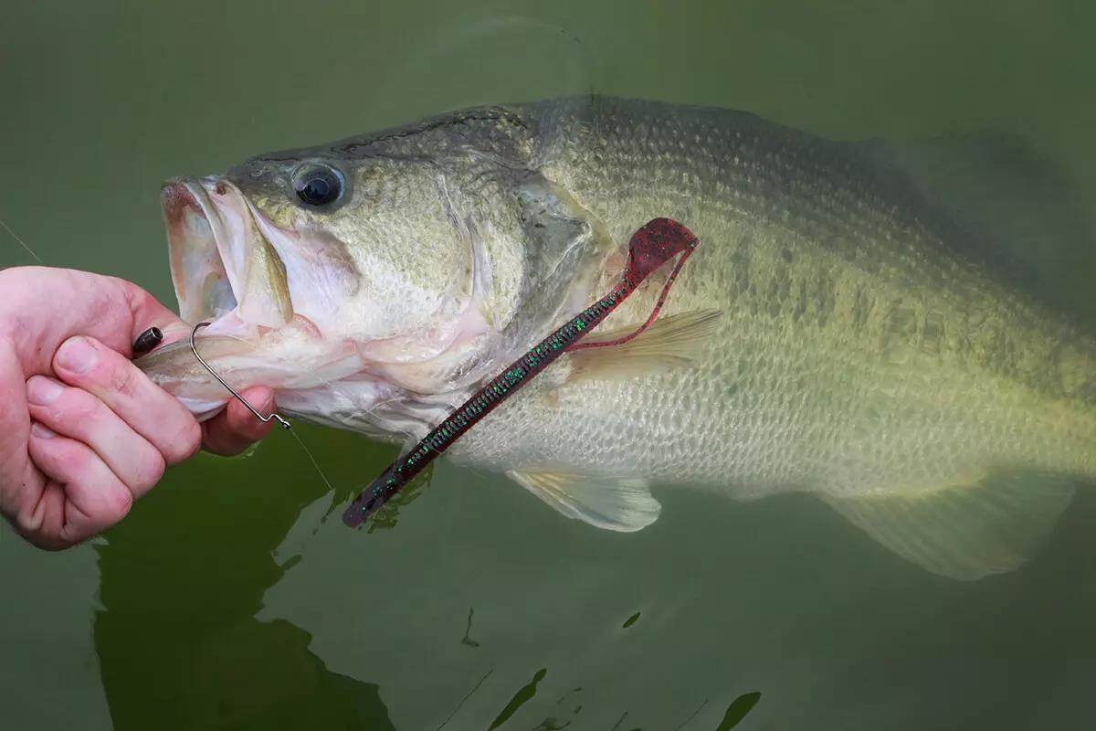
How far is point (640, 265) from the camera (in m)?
1.128
